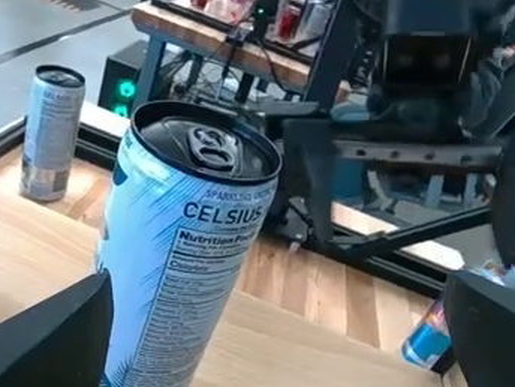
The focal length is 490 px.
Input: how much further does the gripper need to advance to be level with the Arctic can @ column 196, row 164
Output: 2.2 in
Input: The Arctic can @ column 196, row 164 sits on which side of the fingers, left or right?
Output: Left
